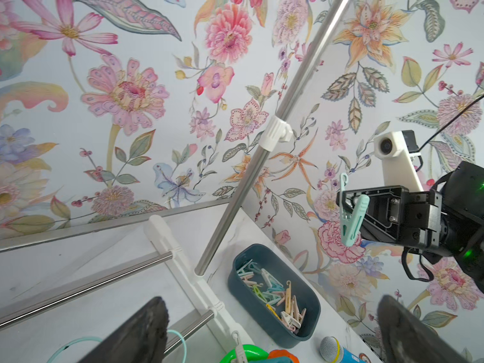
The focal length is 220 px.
Tell me whether the jaws would still fall short of the mint clothespin at pixel (352, 220) once pushed 90 millimeters along their axis. Answer: Yep
What's the sideways correction so the jaws line up with the mint clothespin at pixel (352, 220), in mm? Leave out the unit. Use signs: + is right. Answer: 83
